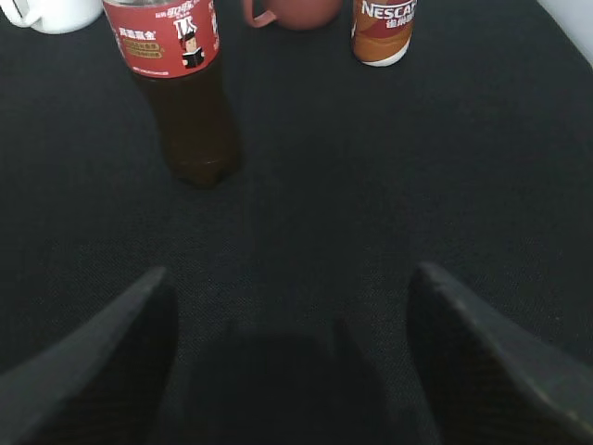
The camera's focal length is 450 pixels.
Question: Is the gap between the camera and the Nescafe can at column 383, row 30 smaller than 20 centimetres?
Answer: no

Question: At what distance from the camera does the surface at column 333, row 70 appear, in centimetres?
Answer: That's 33.9 centimetres.

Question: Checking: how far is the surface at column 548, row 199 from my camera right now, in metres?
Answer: The depth is 0.264 metres.

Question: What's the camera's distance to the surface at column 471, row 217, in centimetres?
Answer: 25.9 centimetres.

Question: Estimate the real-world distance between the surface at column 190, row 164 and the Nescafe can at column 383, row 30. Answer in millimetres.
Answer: approx 162 millimetres

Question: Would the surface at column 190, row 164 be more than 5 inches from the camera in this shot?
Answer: yes

